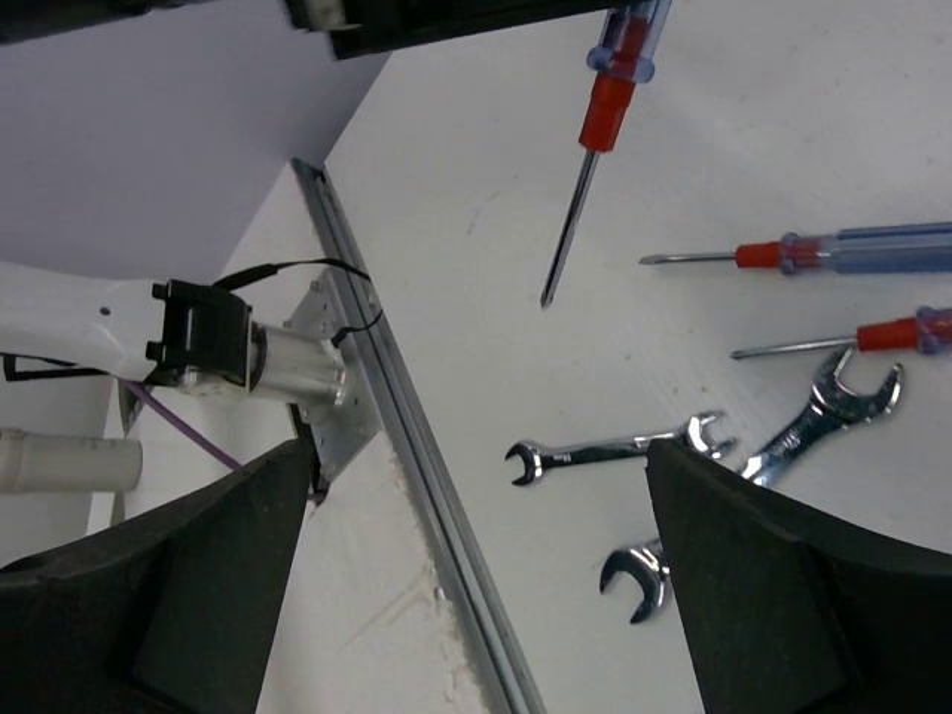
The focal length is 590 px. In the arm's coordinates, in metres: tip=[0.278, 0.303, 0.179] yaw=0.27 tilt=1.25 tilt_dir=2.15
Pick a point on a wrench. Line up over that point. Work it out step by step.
Wrench: at (835, 408)
Spot straight below the gripper: (749, 486)
Offset right in the image ≈ 0.043 m
Offset up in the image ≈ 0.032 m
Image right, in the arm's axes = (cos(yaw), sin(yaw)) = (cos(0.27), sin(0.27)) = (0.964, 0.267)
Image up, in the arm's axes = (-sin(yaw), cos(yaw)) = (-0.267, 0.964)
Move = offset right × image right + offset up × image up = 0.043 × (0.964, 0.267) + 0.032 × (-0.267, 0.964) = (0.033, 0.042) m
New position = tip + move = (0.278, 0.303) + (0.033, 0.042) = (0.311, 0.345) m
Length of the move = √(0.033² + 0.042²) = 0.053 m
Already lined up (within 0.02 m)? 0.053 ≥ 0.02, so no
